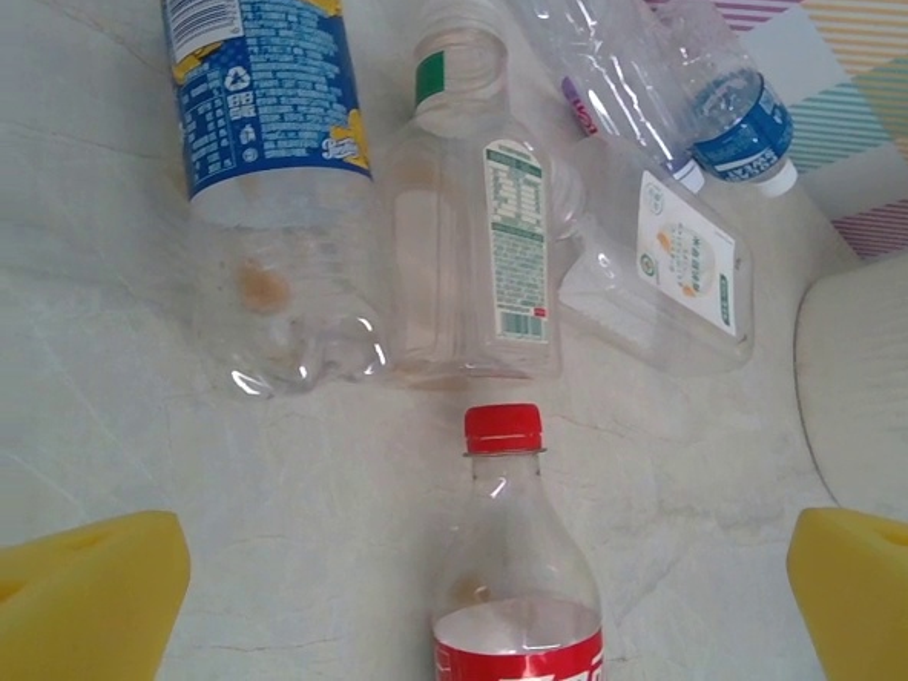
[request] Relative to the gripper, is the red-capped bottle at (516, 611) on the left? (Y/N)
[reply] N.
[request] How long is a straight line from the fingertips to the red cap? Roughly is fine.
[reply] Around 13 centimetres.
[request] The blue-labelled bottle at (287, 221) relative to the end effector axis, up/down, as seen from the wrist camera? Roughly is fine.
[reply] Up 2 centimetres.
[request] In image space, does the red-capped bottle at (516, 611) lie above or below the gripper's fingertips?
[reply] Below.
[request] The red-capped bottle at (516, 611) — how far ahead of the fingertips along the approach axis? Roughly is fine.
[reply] Around 7 centimetres.
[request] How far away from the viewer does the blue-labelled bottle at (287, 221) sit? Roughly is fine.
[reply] Around 17 centimetres.
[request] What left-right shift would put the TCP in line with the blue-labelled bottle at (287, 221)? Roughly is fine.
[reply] Left 5 centimetres.
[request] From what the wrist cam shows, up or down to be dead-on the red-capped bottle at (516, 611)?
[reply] Down.
